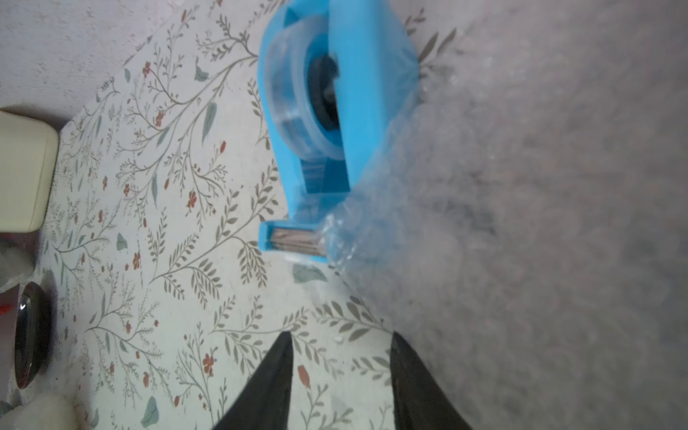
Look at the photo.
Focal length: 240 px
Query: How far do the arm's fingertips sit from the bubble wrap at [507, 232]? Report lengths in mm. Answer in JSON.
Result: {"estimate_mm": 73}
